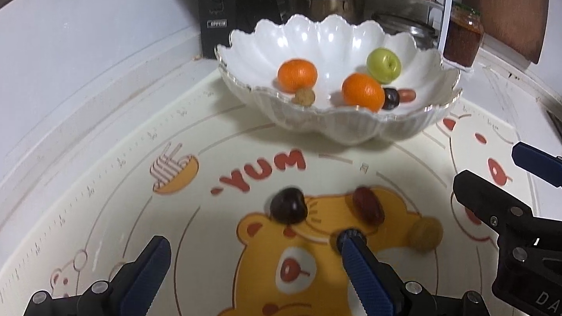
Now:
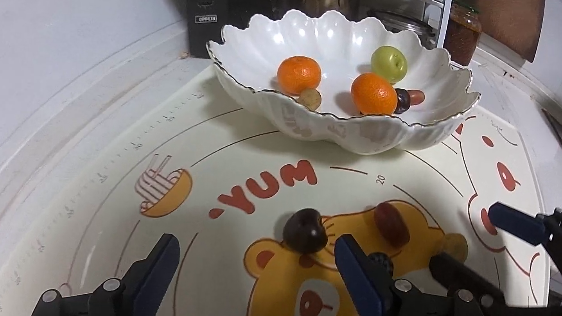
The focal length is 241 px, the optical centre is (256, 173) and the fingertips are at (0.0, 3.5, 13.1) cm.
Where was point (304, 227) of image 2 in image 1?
[286, 202]
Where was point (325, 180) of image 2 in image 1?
[313, 166]
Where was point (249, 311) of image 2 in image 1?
[237, 272]
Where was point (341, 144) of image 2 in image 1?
[326, 135]
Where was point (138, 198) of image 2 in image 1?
[152, 179]
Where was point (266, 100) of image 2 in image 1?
[259, 97]
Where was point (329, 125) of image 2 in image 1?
[310, 118]
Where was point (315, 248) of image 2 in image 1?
[297, 220]
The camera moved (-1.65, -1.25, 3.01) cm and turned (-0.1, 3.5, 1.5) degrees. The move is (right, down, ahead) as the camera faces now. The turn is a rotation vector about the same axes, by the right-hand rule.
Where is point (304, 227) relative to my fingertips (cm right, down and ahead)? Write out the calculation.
Match in image 1: (286, 202)
Lens distortion: small
Corrected for the turn = (286, 202) rotated by (0.1, -3.5, -1.5) degrees = (272, 201)
Disparity in x = 272 - 304 = -32 px
Pixels from centre = 272 - 256 = 16 px
Depth = (focal length * move right - pixels from centre * move ahead) / disparity = (241 * (-1.65) - 16 * 3.01) / (-32) = (-397.65 - 48.16) / (-32) = -445.81 / (-32) = 13.9 cm
Right of the camera: about 2.9 cm
Down from the camera: about 3.2 cm
Offset = (right, down, depth) - fingertips = (2.9, 3.2, 13.9) - (0.0, 3.5, 13.1) = (2.9, -0.3, 0.8) cm
Would the fingertips close on that exact spot? maybe
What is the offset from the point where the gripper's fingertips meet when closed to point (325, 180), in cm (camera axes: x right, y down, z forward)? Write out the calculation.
Match in image 1: (313, 166)
Lens distortion: small
Corrected for the turn = (313, 166) rotated by (0.1, -3.5, -1.5) degrees = (297, 164)
Disparity in x = 297 - 325 = -28 px
Pixels from centre = 297 - 256 = 41 px
Depth = (focal length * move right - pixels from centre * move ahead) / disparity = (241 * (-1.65) - 41 * 3.01) / (-28) = (-397.65 - 123.41) / (-28) = -521.06 / (-28) = 18.6 cm
Right of the camera: about 5.5 cm
Down from the camera: about 0.6 cm
Offset = (right, down, depth) - fingertips = (5.5, 0.6, 18.6) - (0.0, 3.5, 13.1) = (5.5, -2.9, 5.5) cm
Would the fingertips close on that exact spot? no
